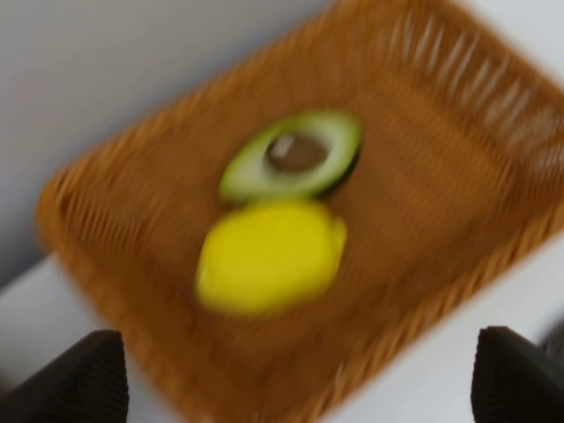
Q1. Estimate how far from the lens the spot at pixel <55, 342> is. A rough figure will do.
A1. 33cm.

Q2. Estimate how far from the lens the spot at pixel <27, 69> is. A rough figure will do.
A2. 30cm.

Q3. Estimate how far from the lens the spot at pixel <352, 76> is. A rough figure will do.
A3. 41cm.

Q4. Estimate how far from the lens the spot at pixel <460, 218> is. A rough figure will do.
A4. 36cm.

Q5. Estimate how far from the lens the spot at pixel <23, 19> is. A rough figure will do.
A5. 28cm.

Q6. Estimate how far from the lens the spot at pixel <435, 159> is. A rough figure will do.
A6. 38cm.

